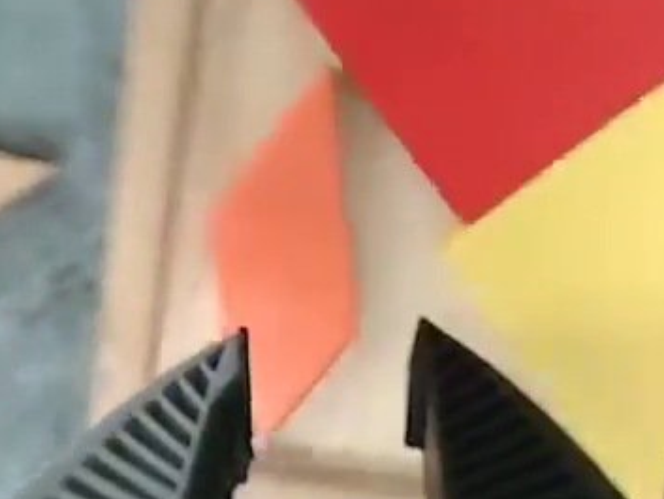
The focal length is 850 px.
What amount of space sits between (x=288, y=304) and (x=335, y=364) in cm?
1.7

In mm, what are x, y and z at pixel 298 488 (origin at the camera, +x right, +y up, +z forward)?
(-7, -48, 172)

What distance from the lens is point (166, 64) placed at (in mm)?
162

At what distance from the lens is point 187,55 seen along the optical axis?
162mm

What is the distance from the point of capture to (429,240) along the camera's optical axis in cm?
16.6

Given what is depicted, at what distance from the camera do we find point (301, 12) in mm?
161

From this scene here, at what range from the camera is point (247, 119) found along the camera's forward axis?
6.45 inches

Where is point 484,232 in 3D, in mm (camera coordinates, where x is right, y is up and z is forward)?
(29, 3, 163)

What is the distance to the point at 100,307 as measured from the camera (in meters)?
0.170

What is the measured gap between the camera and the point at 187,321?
0.170 m

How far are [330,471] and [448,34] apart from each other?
8.9cm

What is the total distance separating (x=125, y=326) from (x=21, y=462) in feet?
0.123

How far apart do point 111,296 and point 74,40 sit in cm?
5.0

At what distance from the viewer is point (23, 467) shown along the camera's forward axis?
176 mm

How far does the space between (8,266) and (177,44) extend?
0.055m

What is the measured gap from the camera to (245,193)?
16.4 centimetres

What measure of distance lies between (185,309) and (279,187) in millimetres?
31

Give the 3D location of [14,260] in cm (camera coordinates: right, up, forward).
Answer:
(-6.3, -0.2, 16.9)
